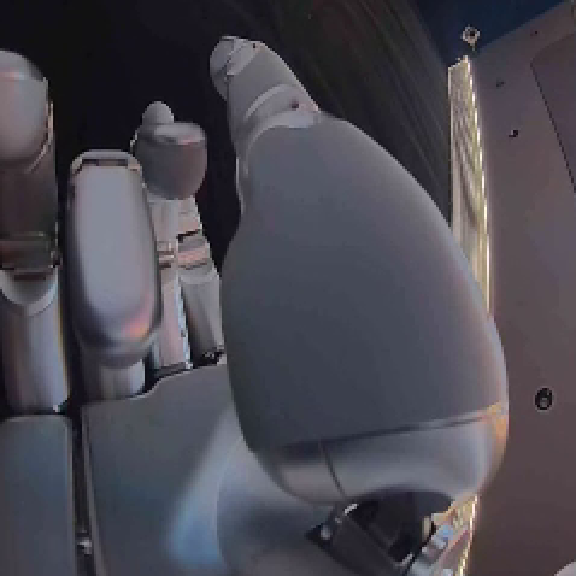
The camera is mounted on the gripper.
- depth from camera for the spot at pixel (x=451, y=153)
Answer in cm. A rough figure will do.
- 243 centimeters
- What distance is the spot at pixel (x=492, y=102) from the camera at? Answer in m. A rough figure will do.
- 2.27 meters
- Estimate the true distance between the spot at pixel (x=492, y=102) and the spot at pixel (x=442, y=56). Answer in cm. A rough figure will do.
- 72 centimeters
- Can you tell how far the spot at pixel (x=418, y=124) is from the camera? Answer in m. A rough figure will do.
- 1.79 meters
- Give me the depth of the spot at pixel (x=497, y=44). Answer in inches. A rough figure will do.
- 92 inches
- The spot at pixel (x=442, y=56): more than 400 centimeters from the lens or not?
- no
